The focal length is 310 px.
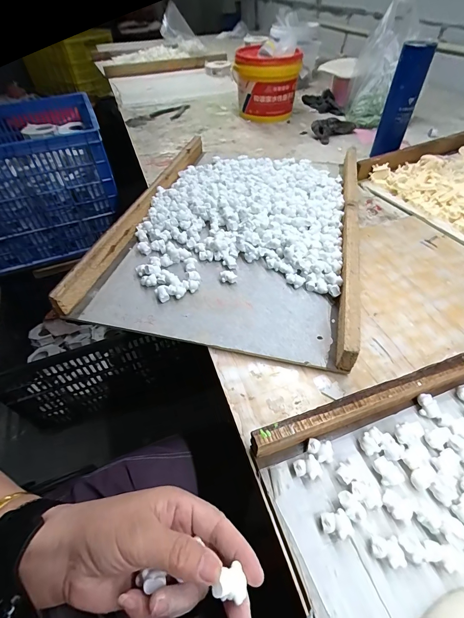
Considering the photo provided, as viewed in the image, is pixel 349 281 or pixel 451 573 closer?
pixel 451 573

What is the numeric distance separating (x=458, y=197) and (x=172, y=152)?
0.68 meters

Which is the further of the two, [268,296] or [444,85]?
[444,85]

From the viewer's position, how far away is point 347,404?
301mm

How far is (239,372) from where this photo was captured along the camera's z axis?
376mm

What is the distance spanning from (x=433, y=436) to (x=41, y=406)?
3.602 feet

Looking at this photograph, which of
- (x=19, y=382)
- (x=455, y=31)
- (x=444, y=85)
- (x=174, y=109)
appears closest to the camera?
(x=19, y=382)

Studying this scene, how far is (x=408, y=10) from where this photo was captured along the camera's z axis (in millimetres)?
834

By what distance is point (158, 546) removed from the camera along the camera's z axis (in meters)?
0.20

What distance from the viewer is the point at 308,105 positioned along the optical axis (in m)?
1.11

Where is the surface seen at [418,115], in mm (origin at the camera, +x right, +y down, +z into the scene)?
(599, -622, 981)

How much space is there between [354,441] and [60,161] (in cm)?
104.9

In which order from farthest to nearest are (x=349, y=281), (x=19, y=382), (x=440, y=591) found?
(x=19, y=382), (x=349, y=281), (x=440, y=591)

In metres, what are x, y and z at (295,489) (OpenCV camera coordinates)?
(0.060, 0.170, 0.289)

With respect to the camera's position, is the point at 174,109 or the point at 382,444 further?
the point at 174,109

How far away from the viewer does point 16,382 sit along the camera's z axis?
0.85 metres

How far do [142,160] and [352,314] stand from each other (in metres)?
0.68

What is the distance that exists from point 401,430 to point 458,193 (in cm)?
53.6

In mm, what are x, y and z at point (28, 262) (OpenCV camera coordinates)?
(-716, -163, 1075)

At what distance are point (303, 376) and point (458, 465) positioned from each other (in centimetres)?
16.6

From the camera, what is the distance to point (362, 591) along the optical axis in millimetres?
242

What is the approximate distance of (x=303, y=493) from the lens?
0.29 metres

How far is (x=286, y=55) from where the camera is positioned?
0.87 meters
